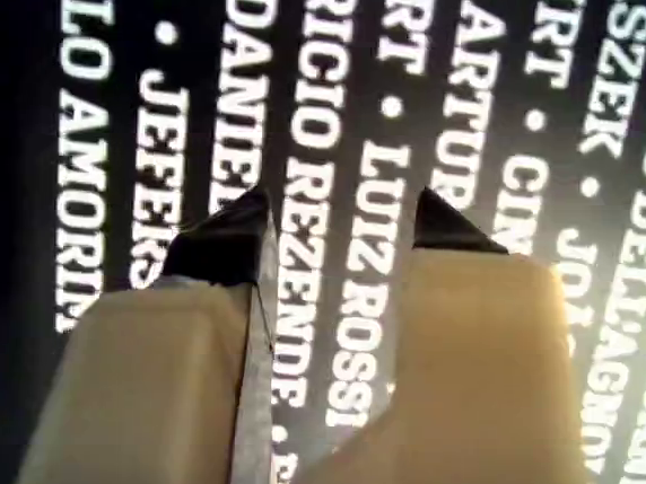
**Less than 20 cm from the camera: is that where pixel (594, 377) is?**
No.

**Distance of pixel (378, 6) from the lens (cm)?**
33.4 cm.

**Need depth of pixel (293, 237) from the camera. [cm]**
36.1 cm.

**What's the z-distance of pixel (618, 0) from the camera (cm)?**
33.4 cm.

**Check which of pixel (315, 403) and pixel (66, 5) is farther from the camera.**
Pixel (315, 403).

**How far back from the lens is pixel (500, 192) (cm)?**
35.7 cm.

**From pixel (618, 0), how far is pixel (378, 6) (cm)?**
14.0 cm.

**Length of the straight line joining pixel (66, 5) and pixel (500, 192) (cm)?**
27.3 cm.

